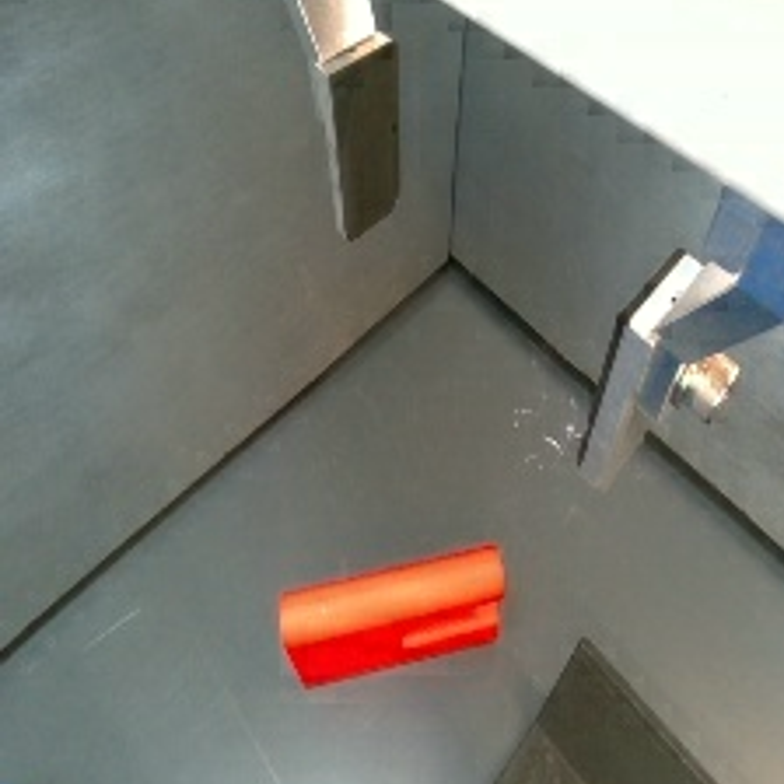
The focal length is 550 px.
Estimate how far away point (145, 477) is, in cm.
30.9
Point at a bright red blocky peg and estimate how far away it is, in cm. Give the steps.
Pixel: (393, 614)
Opposite edges: (281, 644), (502, 591)
Span in pixels = √((502 - 281)² + (644 - 591)²) = 227 px
Real span ≈ 9.9 cm
Depth = focal length · real span / span in pixels = 550 · 9.9 / 227 = 24.0 cm
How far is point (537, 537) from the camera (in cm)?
31.4
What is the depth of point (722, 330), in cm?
9.8
